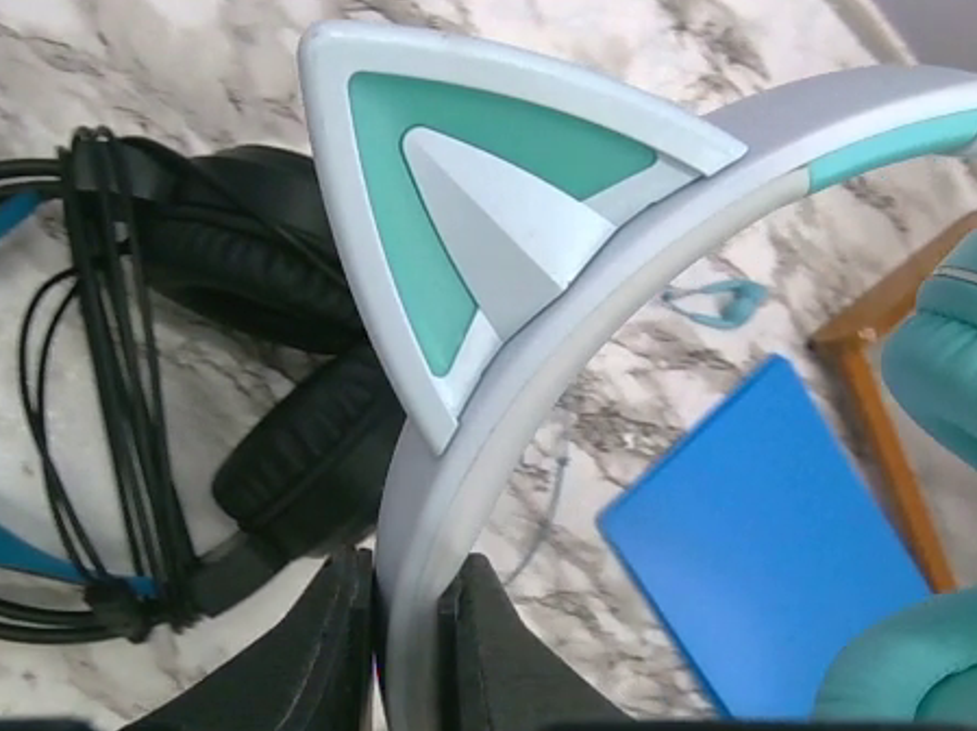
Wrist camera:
Relative to the jaws, the side-to-side position of the black headphones at pixel (220, 236) is 3 inches left.
Straight-line range from the fingertips to the cat ear at pixel (481, 166): 3 inches.
